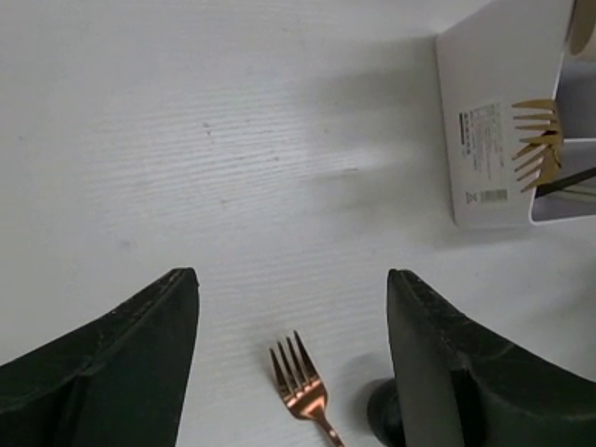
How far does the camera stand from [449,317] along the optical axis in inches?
4.19

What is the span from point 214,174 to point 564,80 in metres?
0.247

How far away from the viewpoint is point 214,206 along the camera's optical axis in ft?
1.163

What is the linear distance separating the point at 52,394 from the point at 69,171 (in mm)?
270

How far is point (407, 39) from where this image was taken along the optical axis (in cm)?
41.7

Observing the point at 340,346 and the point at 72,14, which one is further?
the point at 340,346

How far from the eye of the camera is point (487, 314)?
43.1 cm

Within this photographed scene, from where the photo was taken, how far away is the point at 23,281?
0.311 metres

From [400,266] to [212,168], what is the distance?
14.2 centimetres

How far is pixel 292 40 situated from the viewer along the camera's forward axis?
38.2cm

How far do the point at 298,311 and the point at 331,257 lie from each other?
0.040 m

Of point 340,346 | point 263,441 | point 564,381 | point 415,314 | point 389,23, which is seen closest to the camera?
point 564,381

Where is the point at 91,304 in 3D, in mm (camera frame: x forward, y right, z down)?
(324, -110, 43)

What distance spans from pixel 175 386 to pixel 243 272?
0.759 feet

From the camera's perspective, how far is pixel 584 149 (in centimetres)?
37.8

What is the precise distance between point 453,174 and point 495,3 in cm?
11.5

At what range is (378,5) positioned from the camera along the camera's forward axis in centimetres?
40.9

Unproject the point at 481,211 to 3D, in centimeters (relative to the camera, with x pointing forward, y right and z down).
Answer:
(39.6, 12.2, -0.8)

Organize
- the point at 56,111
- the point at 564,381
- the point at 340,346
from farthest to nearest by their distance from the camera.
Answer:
the point at 340,346, the point at 56,111, the point at 564,381

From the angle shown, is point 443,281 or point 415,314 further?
point 443,281

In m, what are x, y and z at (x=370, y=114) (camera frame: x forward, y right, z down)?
(0.402, 0.049, -0.073)

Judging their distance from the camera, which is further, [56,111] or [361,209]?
[361,209]

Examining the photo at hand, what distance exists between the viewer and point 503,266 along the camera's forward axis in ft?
1.442
